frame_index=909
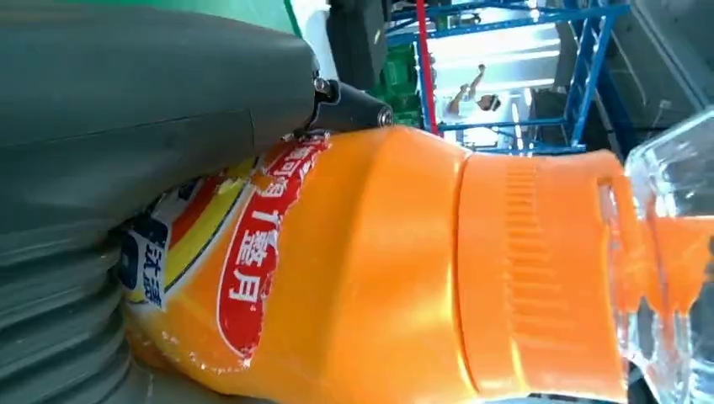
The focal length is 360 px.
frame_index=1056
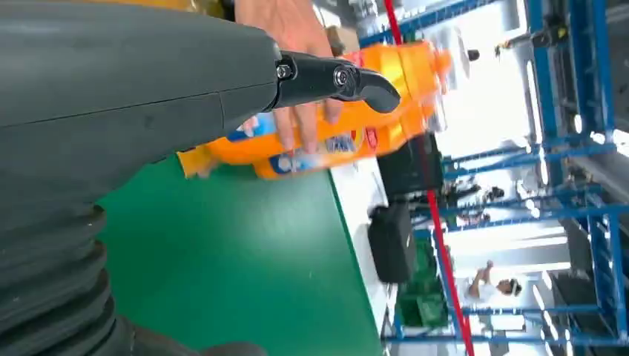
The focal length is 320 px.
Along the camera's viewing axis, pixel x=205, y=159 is 392 millimeters out.
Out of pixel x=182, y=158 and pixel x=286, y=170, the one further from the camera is pixel x=286, y=170.
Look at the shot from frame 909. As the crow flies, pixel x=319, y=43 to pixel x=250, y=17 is 292 millimeters.
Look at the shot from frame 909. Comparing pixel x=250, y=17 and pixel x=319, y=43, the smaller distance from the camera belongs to pixel x=250, y=17.
